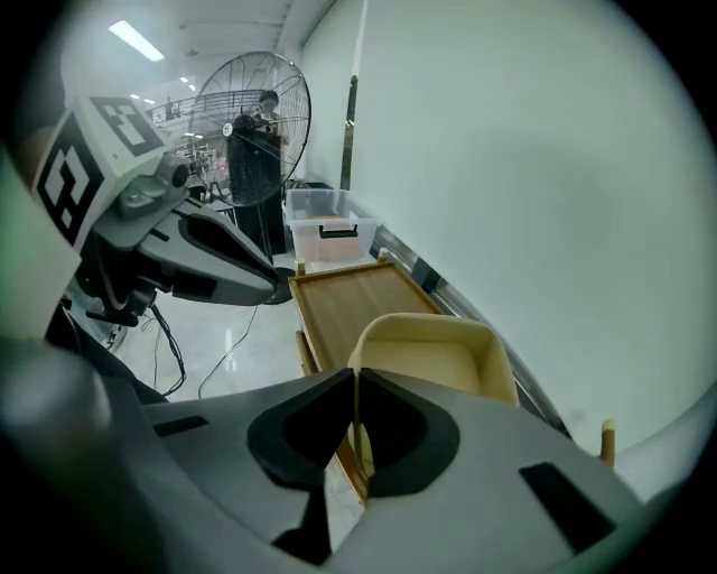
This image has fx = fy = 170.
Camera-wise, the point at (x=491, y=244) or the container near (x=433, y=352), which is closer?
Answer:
The container near (x=433, y=352).
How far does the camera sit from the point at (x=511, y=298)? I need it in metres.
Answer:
0.352 metres.
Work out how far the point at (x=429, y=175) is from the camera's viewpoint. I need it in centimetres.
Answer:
50.3 centimetres.
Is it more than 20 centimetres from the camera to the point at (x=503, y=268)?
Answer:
Yes.
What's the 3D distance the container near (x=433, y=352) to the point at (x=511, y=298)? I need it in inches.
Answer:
15.3 inches.
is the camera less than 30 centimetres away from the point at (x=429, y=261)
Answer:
No.
